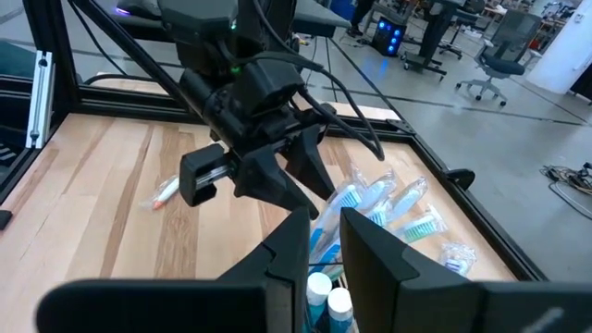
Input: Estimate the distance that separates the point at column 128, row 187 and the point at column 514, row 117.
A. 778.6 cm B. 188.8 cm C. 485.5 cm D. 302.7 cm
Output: C
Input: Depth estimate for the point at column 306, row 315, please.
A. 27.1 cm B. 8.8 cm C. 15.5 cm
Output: A
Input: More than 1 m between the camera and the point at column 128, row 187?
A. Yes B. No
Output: B
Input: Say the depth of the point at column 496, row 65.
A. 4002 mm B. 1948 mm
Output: A
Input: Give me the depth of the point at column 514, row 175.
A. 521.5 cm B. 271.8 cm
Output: B
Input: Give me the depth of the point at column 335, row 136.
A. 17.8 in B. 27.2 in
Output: B
